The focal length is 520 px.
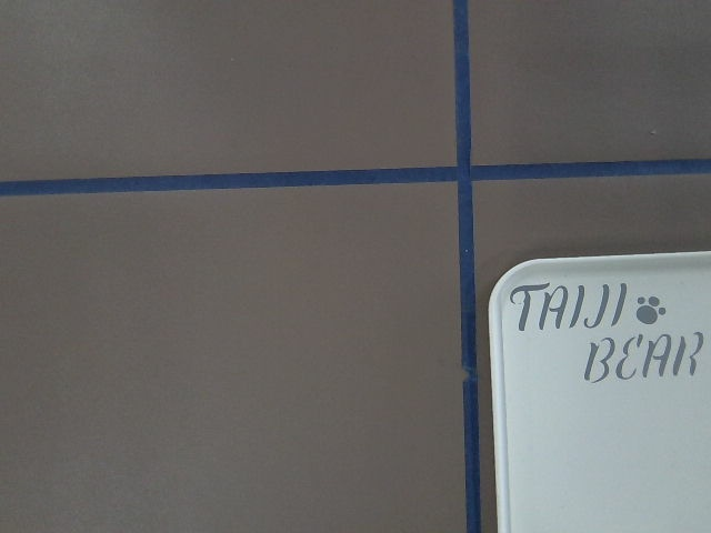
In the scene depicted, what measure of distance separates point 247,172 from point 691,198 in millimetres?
301

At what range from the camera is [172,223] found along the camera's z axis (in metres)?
0.353

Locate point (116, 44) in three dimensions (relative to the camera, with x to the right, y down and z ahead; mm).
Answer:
(-163, -153, 350)

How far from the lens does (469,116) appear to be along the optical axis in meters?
0.348

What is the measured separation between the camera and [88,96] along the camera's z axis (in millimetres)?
352

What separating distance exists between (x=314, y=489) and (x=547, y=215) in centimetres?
24.5

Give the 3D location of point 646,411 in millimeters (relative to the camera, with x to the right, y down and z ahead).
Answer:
(197, 96, 350)

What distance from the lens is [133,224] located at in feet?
1.160

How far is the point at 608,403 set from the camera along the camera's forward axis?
1.148 ft

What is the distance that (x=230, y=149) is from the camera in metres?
0.351

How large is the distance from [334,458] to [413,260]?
0.146 metres

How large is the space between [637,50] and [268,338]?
0.316 meters

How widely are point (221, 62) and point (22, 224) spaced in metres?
0.176

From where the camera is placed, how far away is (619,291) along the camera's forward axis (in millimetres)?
348

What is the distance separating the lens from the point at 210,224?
0.353 metres

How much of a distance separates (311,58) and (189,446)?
27.9 cm

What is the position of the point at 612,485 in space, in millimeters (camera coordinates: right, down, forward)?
(175, 147, 350)

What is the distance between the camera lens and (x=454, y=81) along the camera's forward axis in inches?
13.69
